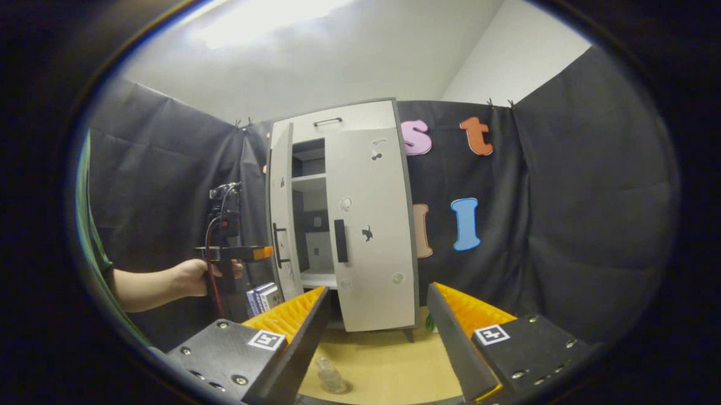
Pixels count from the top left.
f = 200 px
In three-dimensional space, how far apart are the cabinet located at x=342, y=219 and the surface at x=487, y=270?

~93.2 cm

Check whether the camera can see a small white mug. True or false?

False

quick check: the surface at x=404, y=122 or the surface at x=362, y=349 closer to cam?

The surface at x=362, y=349

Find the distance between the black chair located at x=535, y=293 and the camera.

I can't spot any black chair.

